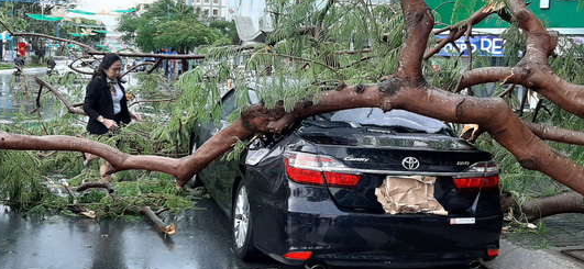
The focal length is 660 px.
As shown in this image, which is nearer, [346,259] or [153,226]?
[346,259]

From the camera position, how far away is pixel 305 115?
18.4 feet

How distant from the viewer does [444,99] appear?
472 centimetres

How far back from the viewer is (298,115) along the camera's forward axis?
561cm

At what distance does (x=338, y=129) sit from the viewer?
18.4ft

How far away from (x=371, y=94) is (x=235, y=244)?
6.57 ft

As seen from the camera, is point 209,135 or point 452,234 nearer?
point 452,234

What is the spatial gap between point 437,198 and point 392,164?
0.46 m

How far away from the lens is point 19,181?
7.54 metres

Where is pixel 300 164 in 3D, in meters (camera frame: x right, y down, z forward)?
(0.07, 0.23, 5.00)

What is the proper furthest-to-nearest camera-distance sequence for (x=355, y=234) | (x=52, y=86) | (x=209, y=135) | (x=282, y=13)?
(x=52, y=86), (x=209, y=135), (x=282, y=13), (x=355, y=234)

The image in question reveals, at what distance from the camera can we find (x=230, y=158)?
19.5 ft

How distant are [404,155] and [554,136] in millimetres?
1370

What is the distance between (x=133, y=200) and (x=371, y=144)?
11.9ft

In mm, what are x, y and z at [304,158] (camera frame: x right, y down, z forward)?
(93, 184, 5011)

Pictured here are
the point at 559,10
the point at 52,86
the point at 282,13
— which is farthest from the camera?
the point at 559,10

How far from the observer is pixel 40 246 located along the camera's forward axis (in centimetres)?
627

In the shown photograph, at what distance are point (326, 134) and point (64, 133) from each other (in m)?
5.62

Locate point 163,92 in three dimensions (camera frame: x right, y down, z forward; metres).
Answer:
(-2.10, -0.68, 10.76)

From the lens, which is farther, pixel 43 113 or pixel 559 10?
pixel 559 10

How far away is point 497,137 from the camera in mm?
4570

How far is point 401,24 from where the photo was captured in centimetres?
686

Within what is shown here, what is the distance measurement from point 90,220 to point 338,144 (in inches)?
140
